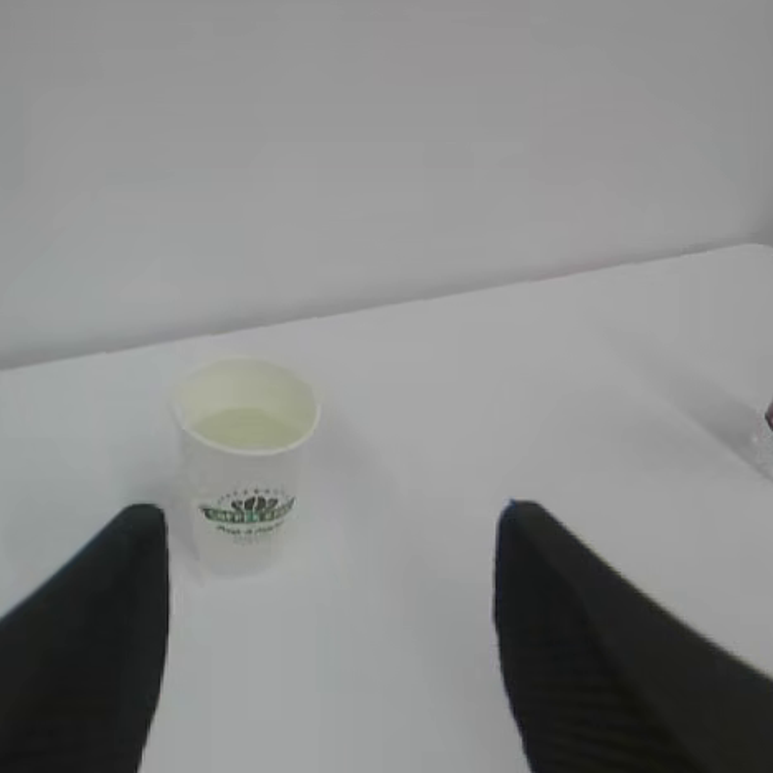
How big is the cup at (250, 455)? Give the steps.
True size: about 12.8 cm
Endpoints: (243, 357), (259, 568)
Apparent size = sqrt((259 - 243)^2 + (568 - 357)^2) = 212 px
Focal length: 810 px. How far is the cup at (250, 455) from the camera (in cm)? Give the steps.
Distance from the camera = focal length * true size / apparent size = 810 * 12.8 / 212 = 48.9 cm
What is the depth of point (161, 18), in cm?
54.8
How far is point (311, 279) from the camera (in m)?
0.74
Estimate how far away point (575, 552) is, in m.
0.10
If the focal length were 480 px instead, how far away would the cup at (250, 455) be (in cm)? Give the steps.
Distance from the camera = focal length * true size / apparent size = 480 * 12.8 / 212 = 29.0 cm
